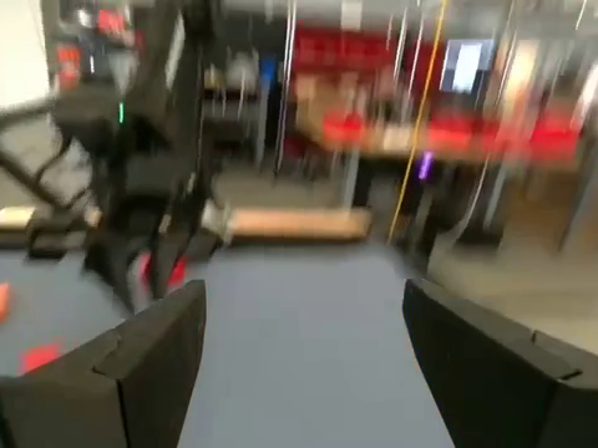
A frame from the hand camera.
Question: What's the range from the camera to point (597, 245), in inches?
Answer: The depth is 130.7 inches.

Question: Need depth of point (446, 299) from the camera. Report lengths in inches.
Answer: Depth: 3.6 inches.

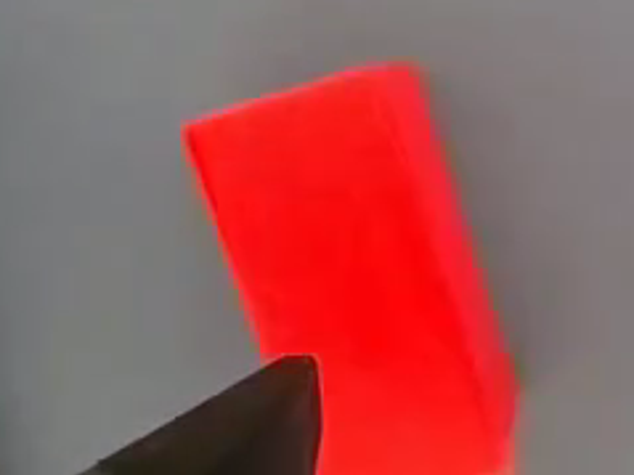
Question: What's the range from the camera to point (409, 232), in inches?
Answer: The depth is 4.8 inches.

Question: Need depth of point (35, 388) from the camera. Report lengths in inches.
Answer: Depth: 6.9 inches.

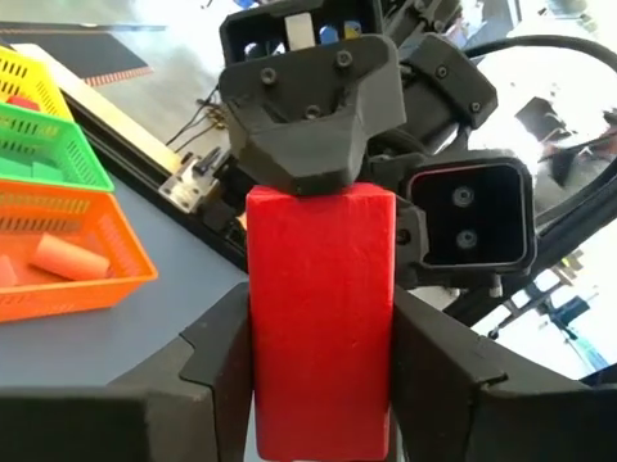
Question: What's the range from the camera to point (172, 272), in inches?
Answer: The depth is 18.3 inches.

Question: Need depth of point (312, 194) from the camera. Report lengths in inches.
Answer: Depth: 3.4 inches.

